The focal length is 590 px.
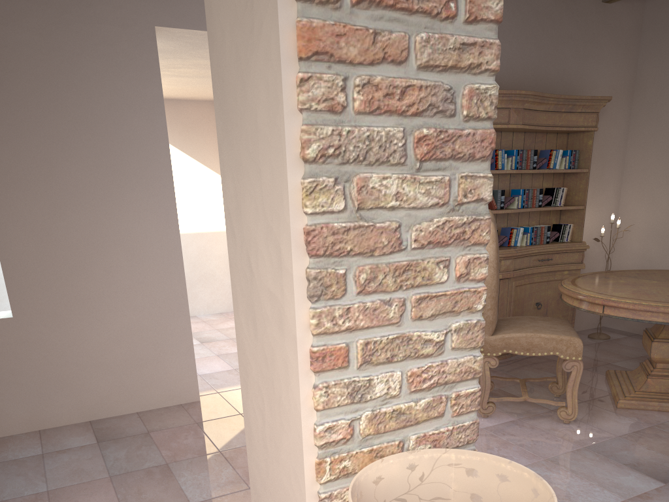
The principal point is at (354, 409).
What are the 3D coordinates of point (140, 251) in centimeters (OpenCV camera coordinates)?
(-132, -97, 364)

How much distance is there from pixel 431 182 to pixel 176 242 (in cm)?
294

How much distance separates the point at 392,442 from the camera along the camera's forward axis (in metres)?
1.30

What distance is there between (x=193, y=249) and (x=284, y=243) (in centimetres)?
597

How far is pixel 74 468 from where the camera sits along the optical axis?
316 cm

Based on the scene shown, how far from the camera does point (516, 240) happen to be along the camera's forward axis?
478 centimetres

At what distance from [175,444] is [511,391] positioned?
2286 millimetres

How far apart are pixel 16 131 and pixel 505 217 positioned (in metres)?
3.50

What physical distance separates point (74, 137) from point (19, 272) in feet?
2.68

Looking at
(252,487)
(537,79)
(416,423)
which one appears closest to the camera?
(416,423)

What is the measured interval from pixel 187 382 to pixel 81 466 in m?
1.04

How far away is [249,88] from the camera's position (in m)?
1.10

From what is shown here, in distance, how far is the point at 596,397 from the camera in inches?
158

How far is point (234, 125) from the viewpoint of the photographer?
1.20 m

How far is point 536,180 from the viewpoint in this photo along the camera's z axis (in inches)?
193

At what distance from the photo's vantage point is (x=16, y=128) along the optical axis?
316 cm

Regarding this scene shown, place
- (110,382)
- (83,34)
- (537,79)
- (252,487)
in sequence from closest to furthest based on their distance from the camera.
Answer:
(252,487) → (83,34) → (110,382) → (537,79)

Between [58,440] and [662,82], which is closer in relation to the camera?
[58,440]

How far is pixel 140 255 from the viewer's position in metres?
3.65

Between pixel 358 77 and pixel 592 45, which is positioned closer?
pixel 358 77

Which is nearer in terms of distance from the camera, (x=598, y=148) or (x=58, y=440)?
(x=58, y=440)

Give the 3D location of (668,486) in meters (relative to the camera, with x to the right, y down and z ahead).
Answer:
(1.50, 0.37, 2.83)

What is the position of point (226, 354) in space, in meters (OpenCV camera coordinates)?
(-1.13, -0.48, 5.24)
